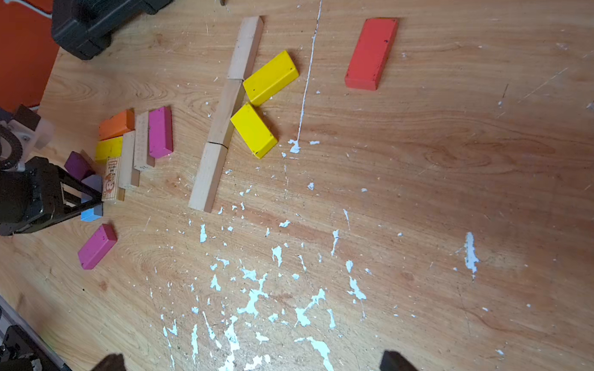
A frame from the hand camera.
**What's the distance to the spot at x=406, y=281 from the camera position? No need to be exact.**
The depth is 25cm.

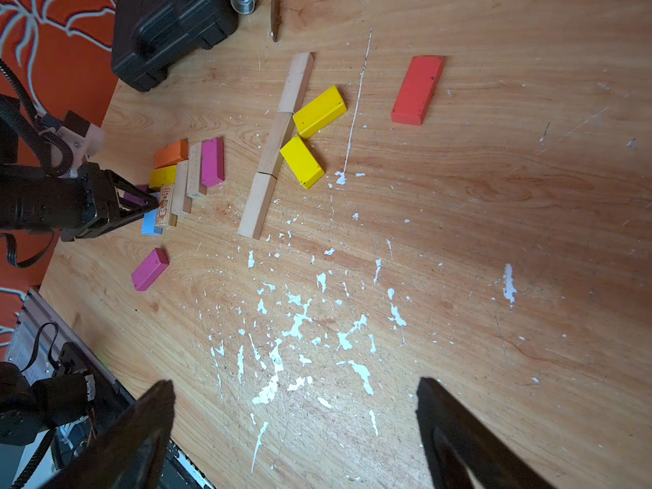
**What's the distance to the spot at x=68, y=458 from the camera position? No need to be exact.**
The depth is 38cm.

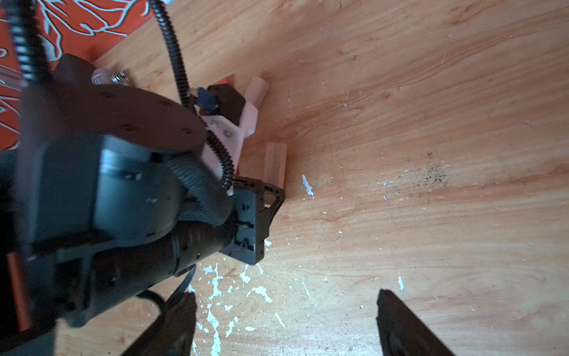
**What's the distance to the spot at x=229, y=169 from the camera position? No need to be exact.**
The depth is 18cm.

